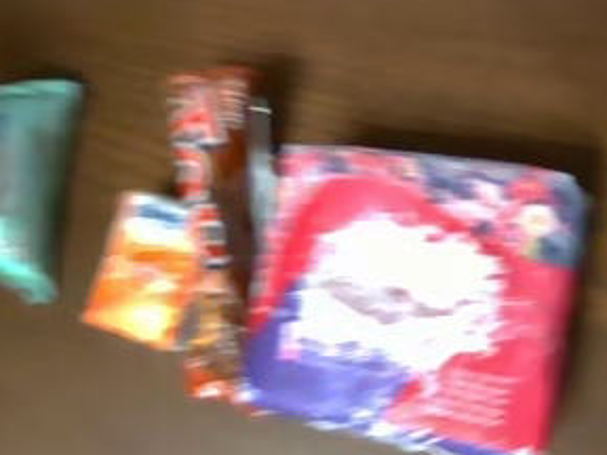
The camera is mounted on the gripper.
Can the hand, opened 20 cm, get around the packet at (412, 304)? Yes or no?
Yes
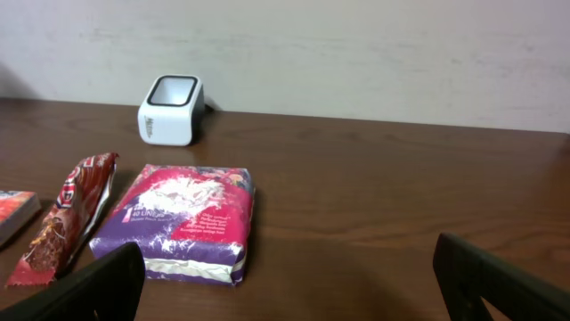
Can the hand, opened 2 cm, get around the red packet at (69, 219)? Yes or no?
No
